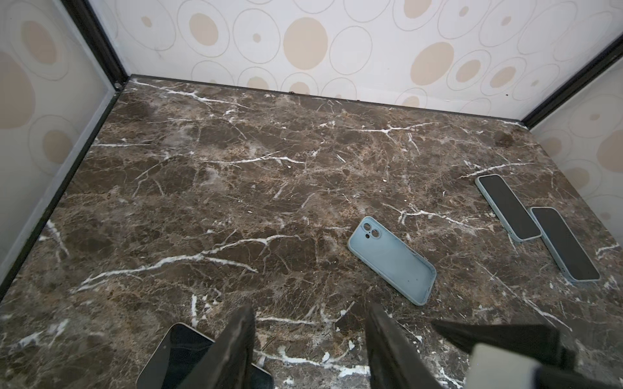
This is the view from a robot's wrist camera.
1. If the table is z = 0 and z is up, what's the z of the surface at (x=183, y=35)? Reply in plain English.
It's 0.080 meters up.
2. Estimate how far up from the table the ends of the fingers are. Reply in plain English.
The tips are 0.246 meters up.
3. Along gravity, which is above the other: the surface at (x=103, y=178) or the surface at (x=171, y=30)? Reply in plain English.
The surface at (x=171, y=30) is higher.
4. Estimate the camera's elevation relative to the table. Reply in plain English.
The camera is at 0.351 meters.
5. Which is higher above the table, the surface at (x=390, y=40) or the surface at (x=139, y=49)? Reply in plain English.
It's the surface at (x=390, y=40).
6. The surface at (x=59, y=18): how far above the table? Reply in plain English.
Its height is 0.103 meters.
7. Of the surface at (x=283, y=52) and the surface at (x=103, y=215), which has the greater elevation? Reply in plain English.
The surface at (x=283, y=52) is higher.
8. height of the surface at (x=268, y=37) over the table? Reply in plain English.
It's 0.098 meters up.
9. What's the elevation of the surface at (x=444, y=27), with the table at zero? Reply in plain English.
It's 0.171 meters up.
